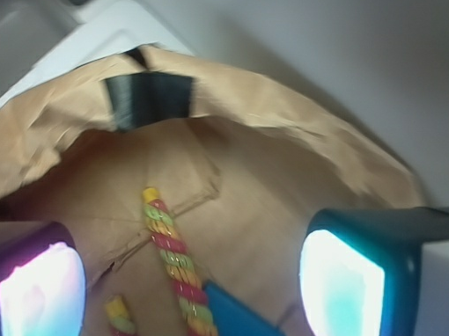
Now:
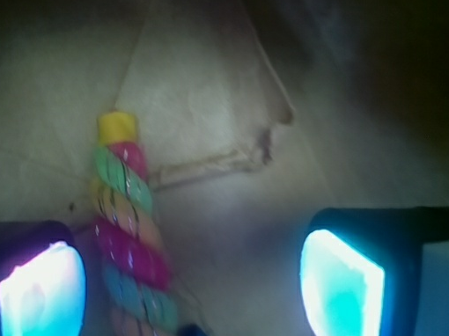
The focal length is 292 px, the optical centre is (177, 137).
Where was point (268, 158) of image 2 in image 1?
[218, 191]
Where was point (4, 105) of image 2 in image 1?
[96, 197]
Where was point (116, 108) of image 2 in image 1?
[148, 186]
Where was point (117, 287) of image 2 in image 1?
[166, 257]
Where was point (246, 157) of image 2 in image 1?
[209, 192]
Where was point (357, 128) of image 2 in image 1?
[256, 166]
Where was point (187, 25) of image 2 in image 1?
[168, 141]
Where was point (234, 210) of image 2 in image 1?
[211, 218]
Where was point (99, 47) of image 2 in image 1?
[132, 160]
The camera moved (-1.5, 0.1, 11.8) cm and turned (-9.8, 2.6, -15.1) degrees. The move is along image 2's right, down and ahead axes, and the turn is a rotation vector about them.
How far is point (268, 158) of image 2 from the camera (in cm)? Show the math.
Match in image 1: (218, 191)
Lens distortion: small
With the camera's turn undone = (218, 191) rotated by (9.8, -2.6, 15.1) degrees = (195, 148)
Shift in x = 195 − 268 = -73 px
Pixels from centre = 195 − 177 = 18 px
Depth = (focal length × move right − pixels from centre × move ahead) ÷ shift = (292 × (-1.5) − 18 × 11.8) ÷ (-73) = (-438 − 212.4) ÷ (-73) = -650.4 ÷ (-73) = 8.9 cm
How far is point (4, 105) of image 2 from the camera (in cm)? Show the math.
Match in image 1: (96, 197)
Lens distortion: small
With the camera's turn undone = (96, 197) rotated by (9.8, -2.6, 15.1) degrees = (77, 123)
Shift in x = 77 − 4 = 73 px
Pixels from centre = 77 − 177 = -100 px
Depth = (focal length × move right − pixels from centre × move ahead) ÷ shift = (292 × (-1.5) − (-100) × 11.8) ÷ 73 = (-438 − (-1180)) ÷ 73 = 742 ÷ 73 = 10.2 cm
